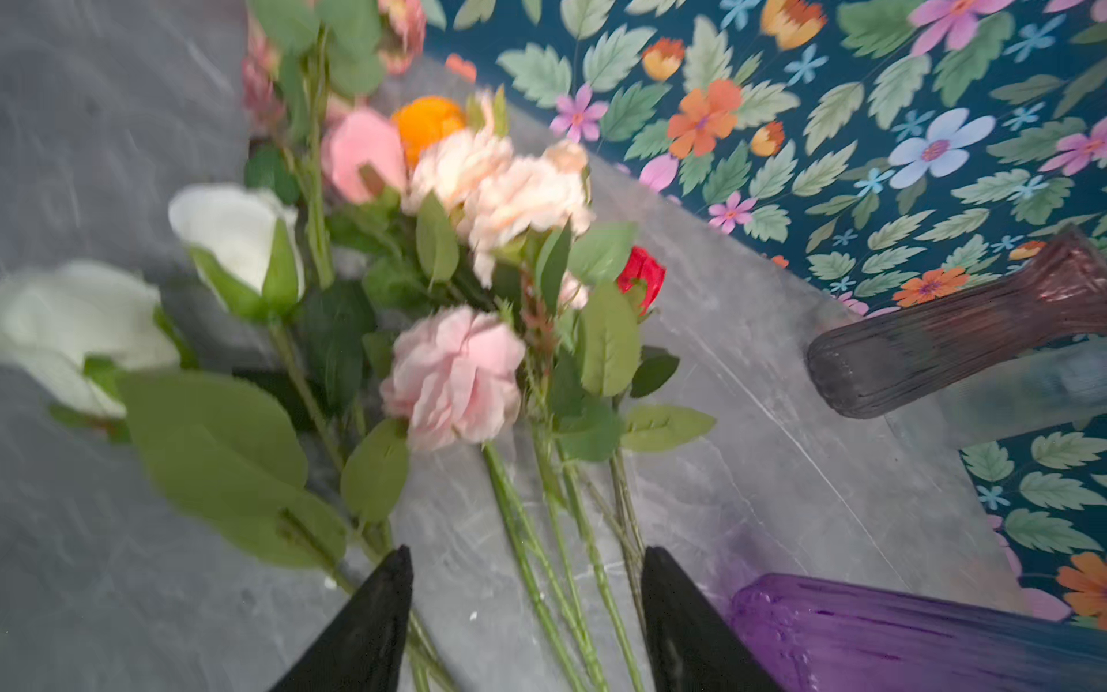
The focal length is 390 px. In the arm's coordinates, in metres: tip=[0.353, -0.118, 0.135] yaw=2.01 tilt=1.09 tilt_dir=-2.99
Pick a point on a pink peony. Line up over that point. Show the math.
Pink peony: at (363, 140)
Going straight down, the gripper lands at: (406, 591)
Gap right in the picture: about -0.072 m
Gap up in the picture: about 0.212 m
Picture right, in the arm's axes = (cos(yaw), sin(yaw)) = (cos(2.01), sin(2.01)) = (-0.425, 0.905)
Picture up, in the arm's axes = (-sin(yaw), cos(yaw)) = (-0.905, -0.425)
Move = gap right * picture right + gap up * picture up = -0.072 * (-0.425, 0.905) + 0.212 * (-0.905, -0.425) = (-0.161, -0.155) m
Goal = tip + move = (0.353, -0.118) + (-0.161, -0.155) = (0.192, -0.273) m
Distance to move = sqrt((-0.161)^2 + (-0.155)^2) = 0.223 m
Lined up before moving (within 0.02 m)? 0.223 >= 0.02, so no
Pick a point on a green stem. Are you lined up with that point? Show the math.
Green stem: at (594, 551)
Going straight down, the gripper lands at: (406, 591)
Gap right in the picture: about 0.110 m
Gap up in the picture: about 0.020 m
Picture right, in the arm's axes = (cos(yaw), sin(yaw)) = (cos(2.01), sin(2.01)) = (-0.425, 0.905)
Picture up, in the arm's axes = (-sin(yaw), cos(yaw)) = (-0.905, -0.425)
Move = gap right * picture right + gap up * picture up = 0.110 * (-0.425, 0.905) + 0.020 * (-0.905, -0.425) = (-0.065, 0.091) m
Goal = tip + move = (0.353, -0.118) + (-0.065, 0.091) = (0.288, -0.027) m
Distance to move = sqrt((-0.065)^2 + 0.091^2) = 0.112 m
Lined up (within 0.02 m)? 0.112 >= 0.02, so no
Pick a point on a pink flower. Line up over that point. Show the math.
Pink flower: at (451, 387)
Going straight down, the gripper lands at: (406, 591)
Gap right in the picture: about -0.005 m, ignoring height (the point only appears right of the landing spot because of the viewpoint)
Gap up in the picture: about 0.075 m
Picture right, in the arm's axes = (cos(yaw), sin(yaw)) = (cos(2.01), sin(2.01)) = (-0.425, 0.905)
Picture up, in the arm's axes = (-sin(yaw), cos(yaw)) = (-0.905, -0.425)
Move = gap right * picture right + gap up * picture up = -0.005 * (-0.425, 0.905) + 0.075 * (-0.905, -0.425) = (-0.066, -0.036) m
Goal = tip + move = (0.353, -0.118) + (-0.066, -0.036) = (0.287, -0.154) m
Distance to move = sqrt((-0.066)^2 + (-0.036)^2) = 0.075 m
Lined up before moving (within 0.02 m)? 0.075 >= 0.02, so no
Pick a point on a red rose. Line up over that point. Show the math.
Red rose: at (643, 267)
Going straight down, the gripper lands at: (406, 591)
Gap right in the picture: about 0.140 m
Gap up in the picture: about 0.207 m
Picture right, in the arm's axes = (cos(yaw), sin(yaw)) = (cos(2.01), sin(2.01)) = (-0.425, 0.905)
Picture up, in the arm's axes = (-sin(yaw), cos(yaw)) = (-0.905, -0.425)
Move = gap right * picture right + gap up * picture up = 0.140 * (-0.425, 0.905) + 0.207 * (-0.905, -0.425) = (-0.247, 0.039) m
Goal = tip + move = (0.353, -0.118) + (-0.247, 0.039) = (0.106, -0.079) m
Distance to move = sqrt((-0.247)^2 + 0.039^2) = 0.250 m
Lined up before moving (within 0.02 m)? 0.250 >= 0.02, so no
